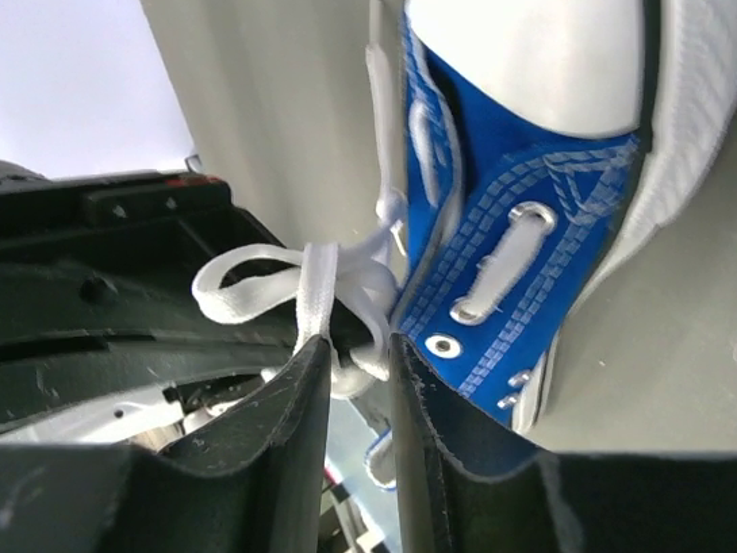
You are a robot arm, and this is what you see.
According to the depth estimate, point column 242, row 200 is 564 millimetres from the camera.
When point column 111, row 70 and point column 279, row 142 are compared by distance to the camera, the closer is point column 279, row 142.
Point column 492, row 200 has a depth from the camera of 120 millimetres.
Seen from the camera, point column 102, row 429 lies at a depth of 435 millimetres.
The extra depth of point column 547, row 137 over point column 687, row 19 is 21 millimetres.
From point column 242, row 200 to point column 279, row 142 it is 199 millimetres.
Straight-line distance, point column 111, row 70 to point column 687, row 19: 662 millimetres.
